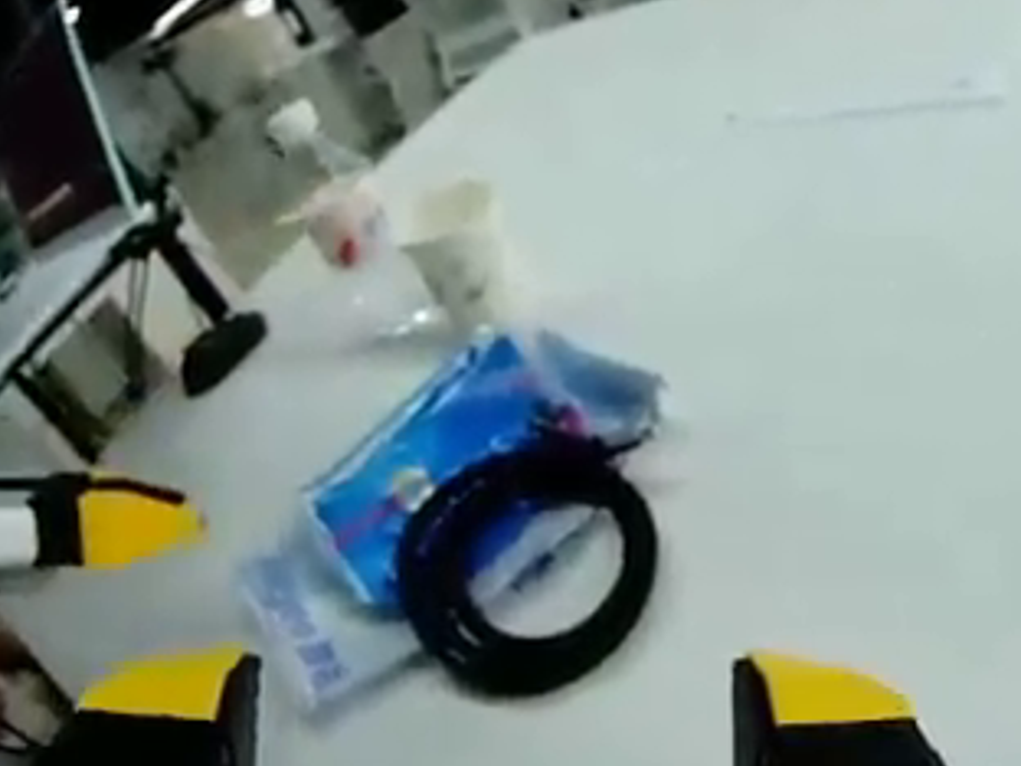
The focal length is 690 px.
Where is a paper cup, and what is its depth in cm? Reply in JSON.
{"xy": [469, 270], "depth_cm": 40.5}
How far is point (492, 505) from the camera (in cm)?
28.9
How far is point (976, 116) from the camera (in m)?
0.377
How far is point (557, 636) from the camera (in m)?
0.234
